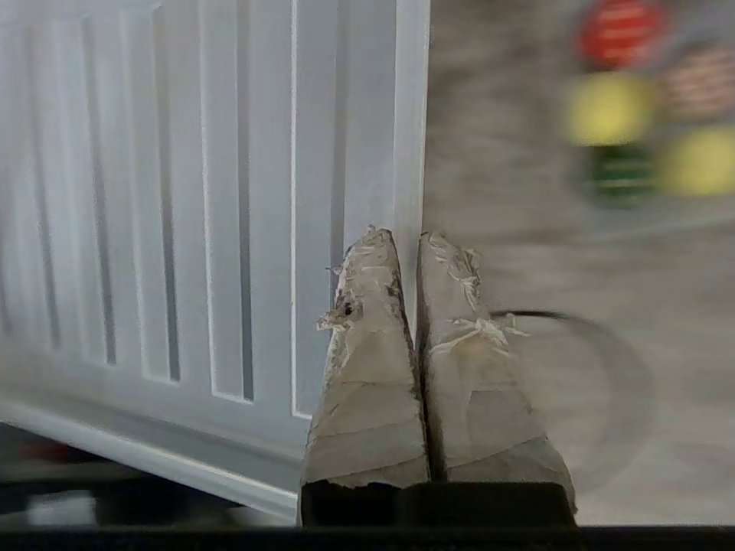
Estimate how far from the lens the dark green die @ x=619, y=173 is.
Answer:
Approximately 19.8 in.
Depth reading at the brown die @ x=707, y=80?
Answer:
The depth is 17.9 in.
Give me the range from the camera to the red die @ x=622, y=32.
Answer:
17.6 in, roughly.
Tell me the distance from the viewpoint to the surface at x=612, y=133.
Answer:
About 19.2 in from the camera.
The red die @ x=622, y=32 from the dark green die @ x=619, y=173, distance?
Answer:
Around 5.2 in, point to point.
